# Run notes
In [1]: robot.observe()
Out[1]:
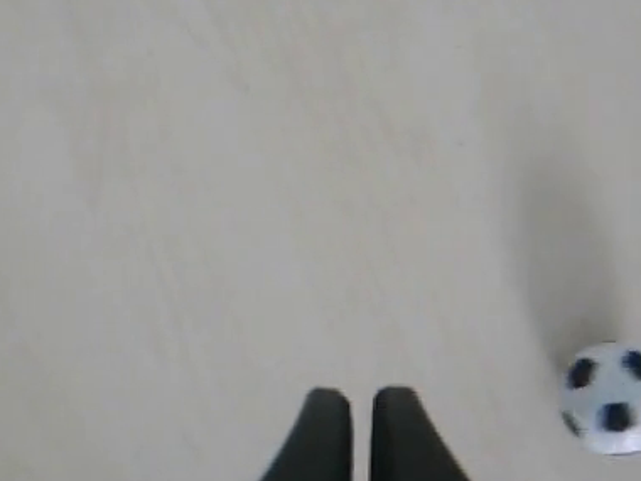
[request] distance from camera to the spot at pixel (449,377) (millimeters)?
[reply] ~280 millimetres
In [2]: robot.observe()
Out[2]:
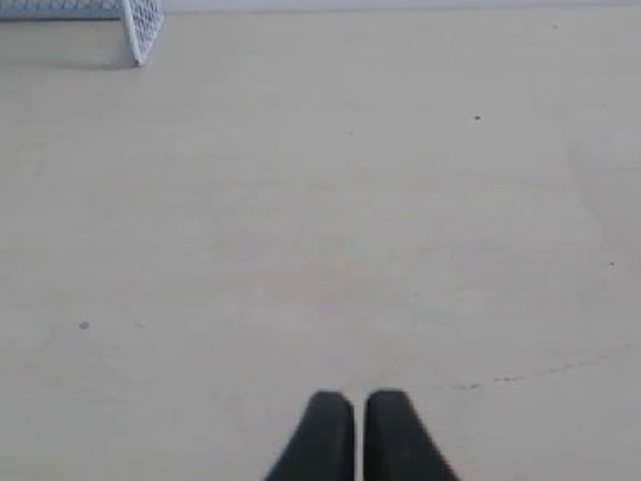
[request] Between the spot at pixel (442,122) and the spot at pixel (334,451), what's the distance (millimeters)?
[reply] ~440 millimetres
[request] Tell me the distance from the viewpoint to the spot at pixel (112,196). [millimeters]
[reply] ~476 millimetres
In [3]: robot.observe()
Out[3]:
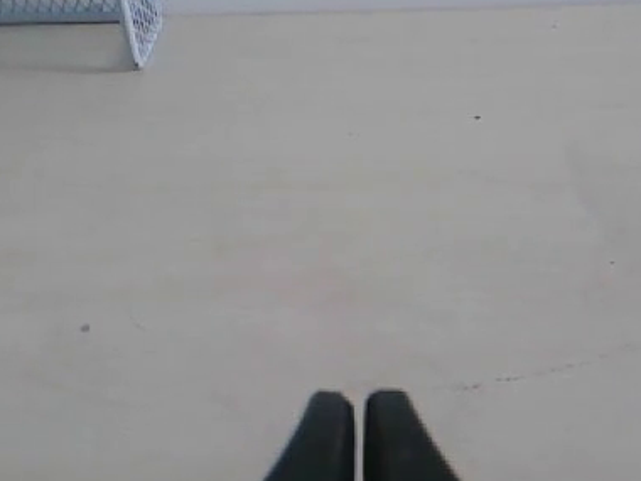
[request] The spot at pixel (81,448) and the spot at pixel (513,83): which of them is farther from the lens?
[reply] The spot at pixel (513,83)
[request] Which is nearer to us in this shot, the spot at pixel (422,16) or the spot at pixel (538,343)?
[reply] The spot at pixel (538,343)
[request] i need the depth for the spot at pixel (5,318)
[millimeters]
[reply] ~405 millimetres
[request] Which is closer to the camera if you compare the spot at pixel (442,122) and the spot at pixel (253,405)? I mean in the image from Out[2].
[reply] The spot at pixel (253,405)
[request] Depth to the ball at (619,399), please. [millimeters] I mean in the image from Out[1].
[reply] ~263 millimetres
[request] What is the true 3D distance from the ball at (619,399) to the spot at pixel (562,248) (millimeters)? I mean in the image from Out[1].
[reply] ~52 millimetres
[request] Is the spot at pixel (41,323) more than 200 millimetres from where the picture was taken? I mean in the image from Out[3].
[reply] Yes
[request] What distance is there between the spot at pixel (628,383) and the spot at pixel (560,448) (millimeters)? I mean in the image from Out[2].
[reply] ~47 millimetres
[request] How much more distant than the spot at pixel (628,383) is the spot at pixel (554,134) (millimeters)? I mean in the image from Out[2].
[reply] ~156 millimetres
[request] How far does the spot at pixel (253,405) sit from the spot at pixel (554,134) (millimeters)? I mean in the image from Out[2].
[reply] ~264 millimetres
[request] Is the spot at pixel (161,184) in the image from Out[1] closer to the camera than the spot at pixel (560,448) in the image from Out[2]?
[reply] Yes
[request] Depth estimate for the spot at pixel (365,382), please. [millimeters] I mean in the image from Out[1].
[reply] ~280 millimetres
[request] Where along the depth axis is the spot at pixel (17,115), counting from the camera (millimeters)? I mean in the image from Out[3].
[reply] ~559 millimetres
